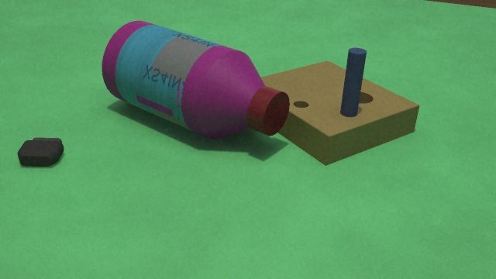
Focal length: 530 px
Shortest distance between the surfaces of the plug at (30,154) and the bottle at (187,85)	6 centimetres
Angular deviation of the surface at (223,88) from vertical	32°
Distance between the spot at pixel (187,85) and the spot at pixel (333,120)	10 centimetres
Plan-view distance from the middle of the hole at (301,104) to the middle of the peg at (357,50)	3 centimetres
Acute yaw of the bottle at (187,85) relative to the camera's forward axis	53°
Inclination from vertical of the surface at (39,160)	1°
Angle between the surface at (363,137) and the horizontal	90°
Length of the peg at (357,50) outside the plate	5 centimetres
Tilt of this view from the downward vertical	60°
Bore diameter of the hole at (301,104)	1 centimetre
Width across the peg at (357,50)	1 centimetre
